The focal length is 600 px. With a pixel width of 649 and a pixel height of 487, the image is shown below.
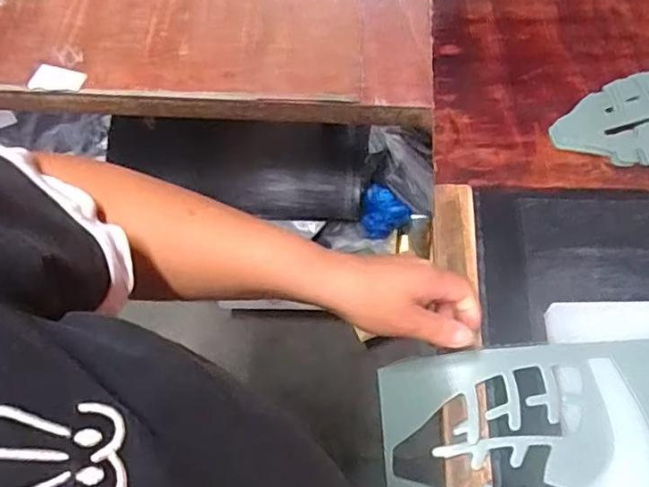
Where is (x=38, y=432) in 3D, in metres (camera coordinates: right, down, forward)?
(-0.073, 0.049, 0.158)

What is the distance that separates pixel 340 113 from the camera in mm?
871

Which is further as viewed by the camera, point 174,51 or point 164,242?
point 174,51

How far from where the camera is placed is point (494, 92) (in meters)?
0.603

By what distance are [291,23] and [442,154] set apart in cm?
47.9

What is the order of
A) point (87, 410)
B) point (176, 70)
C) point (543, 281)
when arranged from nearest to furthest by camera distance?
1. point (87, 410)
2. point (543, 281)
3. point (176, 70)

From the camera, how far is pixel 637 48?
618 mm

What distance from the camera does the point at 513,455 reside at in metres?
0.409

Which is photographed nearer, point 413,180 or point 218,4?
point 218,4

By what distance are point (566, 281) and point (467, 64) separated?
0.852 feet

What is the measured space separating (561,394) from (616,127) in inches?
11.02

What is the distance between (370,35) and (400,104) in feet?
0.453

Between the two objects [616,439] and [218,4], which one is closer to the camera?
[616,439]

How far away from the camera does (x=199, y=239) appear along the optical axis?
37.3 centimetres

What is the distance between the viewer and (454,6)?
66.1cm

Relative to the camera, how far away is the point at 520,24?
64.4 centimetres

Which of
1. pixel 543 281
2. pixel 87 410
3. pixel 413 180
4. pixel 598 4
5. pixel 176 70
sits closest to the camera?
pixel 87 410

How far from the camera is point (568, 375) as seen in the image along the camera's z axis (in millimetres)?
428

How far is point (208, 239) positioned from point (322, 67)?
579mm

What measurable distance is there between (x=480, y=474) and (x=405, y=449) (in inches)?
2.26

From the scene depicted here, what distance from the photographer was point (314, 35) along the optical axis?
3.063 feet

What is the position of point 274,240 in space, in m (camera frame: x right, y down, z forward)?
(-0.031, -0.002, 0.384)

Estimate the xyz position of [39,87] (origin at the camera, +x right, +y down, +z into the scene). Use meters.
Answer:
(-0.408, -0.224, 0.904)
